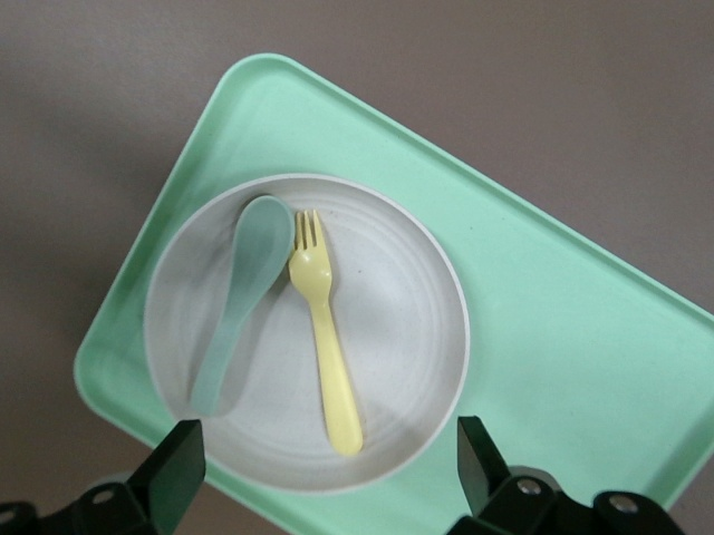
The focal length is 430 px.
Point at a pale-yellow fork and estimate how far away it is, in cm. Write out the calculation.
Location: (322, 334)
Edges: (299, 212), (345, 455)
Apparent span = √((345 - 299)² + (455 - 212)²) = 247 px
True span ≈ 15.7 cm
Distance = focal length × true span / apparent span = 430 × 15.7 / 247 = 27.3 cm
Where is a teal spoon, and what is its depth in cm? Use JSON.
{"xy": [240, 290], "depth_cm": 26.0}
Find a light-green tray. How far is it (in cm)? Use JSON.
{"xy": [558, 334], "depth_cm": 27.2}
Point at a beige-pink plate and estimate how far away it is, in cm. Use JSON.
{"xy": [401, 334], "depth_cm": 27.7}
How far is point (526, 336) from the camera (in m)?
0.273
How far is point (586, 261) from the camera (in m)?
0.266
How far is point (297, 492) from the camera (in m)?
0.268
